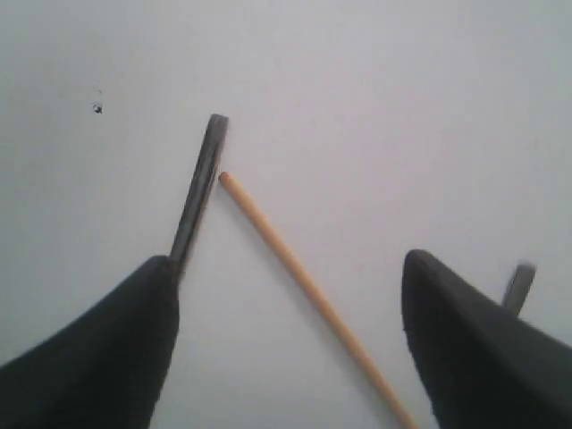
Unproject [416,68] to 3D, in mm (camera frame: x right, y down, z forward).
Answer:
(74, -71, 252)

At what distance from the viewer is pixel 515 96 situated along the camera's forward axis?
25.4cm

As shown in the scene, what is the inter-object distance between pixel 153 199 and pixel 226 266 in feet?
0.18

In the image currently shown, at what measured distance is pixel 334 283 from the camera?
0.826ft

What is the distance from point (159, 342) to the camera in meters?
0.10

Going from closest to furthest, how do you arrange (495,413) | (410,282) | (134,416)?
(495,413) < (134,416) < (410,282)

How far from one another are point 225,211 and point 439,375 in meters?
0.18

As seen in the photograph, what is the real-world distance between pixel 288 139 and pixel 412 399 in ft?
0.56

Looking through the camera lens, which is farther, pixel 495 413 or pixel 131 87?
pixel 131 87

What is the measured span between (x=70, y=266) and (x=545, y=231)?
27.1 cm

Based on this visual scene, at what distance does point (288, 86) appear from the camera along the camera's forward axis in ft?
0.82

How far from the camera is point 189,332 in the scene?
252 mm

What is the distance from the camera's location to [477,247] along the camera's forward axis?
0.25 metres

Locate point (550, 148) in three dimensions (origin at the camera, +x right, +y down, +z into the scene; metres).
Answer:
(0.151, -0.026, 0.253)

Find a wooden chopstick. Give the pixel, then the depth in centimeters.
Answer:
[304,278], 25.1 centimeters

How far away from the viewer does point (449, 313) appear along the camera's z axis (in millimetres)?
89

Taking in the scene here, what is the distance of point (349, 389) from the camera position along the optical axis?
25.3cm

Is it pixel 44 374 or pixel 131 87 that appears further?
pixel 131 87
